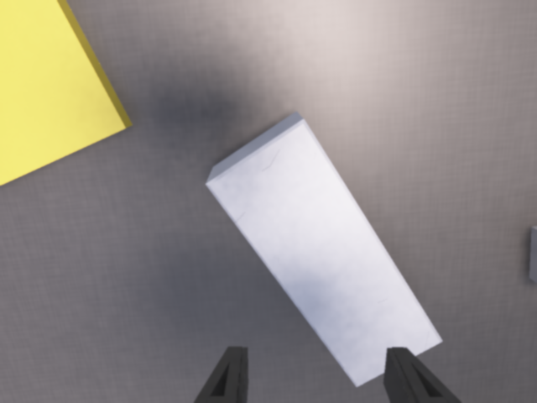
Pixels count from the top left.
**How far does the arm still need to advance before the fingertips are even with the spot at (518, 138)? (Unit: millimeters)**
91 mm

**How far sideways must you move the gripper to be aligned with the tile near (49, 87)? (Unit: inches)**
Left 3.5 in

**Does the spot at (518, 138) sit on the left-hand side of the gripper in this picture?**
No

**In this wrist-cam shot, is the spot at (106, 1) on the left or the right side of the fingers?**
Left

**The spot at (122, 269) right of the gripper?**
No

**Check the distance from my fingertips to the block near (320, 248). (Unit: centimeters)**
6.1 cm

